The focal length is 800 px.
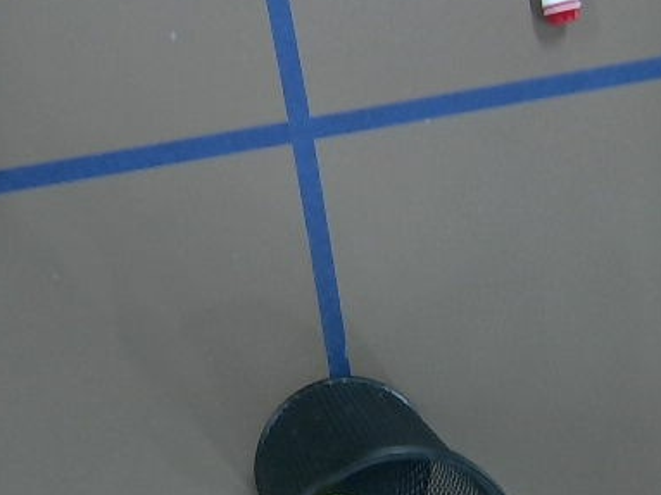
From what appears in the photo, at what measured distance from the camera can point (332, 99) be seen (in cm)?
35.4

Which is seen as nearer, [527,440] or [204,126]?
[204,126]

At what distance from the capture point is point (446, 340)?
0.379 m

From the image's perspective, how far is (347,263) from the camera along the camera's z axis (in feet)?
1.199

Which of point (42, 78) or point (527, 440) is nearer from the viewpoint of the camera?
point (42, 78)

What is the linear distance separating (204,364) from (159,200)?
0.077m

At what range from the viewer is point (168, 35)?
33.6 centimetres

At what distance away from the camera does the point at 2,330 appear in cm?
33.9

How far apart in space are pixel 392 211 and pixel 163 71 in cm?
12.0

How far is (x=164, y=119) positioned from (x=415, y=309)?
5.64 inches

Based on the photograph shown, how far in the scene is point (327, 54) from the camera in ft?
1.152

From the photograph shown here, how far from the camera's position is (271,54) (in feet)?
1.136

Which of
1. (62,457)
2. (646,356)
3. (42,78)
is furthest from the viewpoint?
(646,356)

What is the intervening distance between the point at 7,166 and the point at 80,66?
5.3cm

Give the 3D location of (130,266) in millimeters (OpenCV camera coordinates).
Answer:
(-88, 8, 346)

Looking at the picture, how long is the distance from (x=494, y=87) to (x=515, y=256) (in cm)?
7.9

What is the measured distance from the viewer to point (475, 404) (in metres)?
0.386

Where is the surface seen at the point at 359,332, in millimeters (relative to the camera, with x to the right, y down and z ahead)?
(13, 39, 371)

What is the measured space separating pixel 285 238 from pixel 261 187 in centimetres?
2.6

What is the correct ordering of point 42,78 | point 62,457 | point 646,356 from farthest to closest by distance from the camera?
point 646,356 > point 62,457 > point 42,78

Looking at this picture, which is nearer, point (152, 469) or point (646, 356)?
point (152, 469)

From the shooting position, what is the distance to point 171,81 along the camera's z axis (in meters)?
0.339

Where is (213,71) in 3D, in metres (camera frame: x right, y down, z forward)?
(-0.051, -0.077, 0.342)
